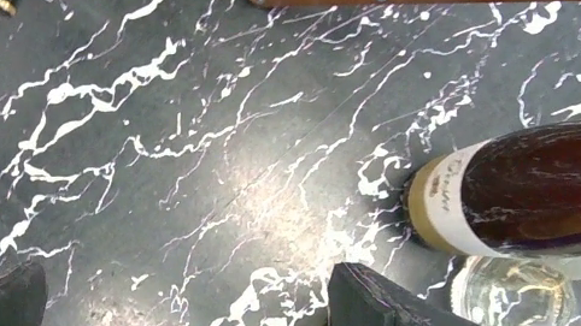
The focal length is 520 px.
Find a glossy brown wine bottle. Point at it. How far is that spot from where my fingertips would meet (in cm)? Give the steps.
Where the fingertips would meet: pixel (187, 273), depth ≈ 14.9 cm
Glossy brown wine bottle: pixel (567, 188), depth ≈ 23.8 cm
Ahead = object depth - fingertip depth = 23.8 - 14.9 = 8.9 cm
Right of the fingertips ≈ 16.9 cm
Down from the fingertips ≈ -2.8 cm
Distance = sqrt(ahead^2 + right^2 + down^2) = sqrt(8.9^2 + 16.9^2 + (-2.8)^2) = 19.3 cm
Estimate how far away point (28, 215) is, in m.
0.410
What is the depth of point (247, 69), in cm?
41.7
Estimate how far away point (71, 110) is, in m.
0.414
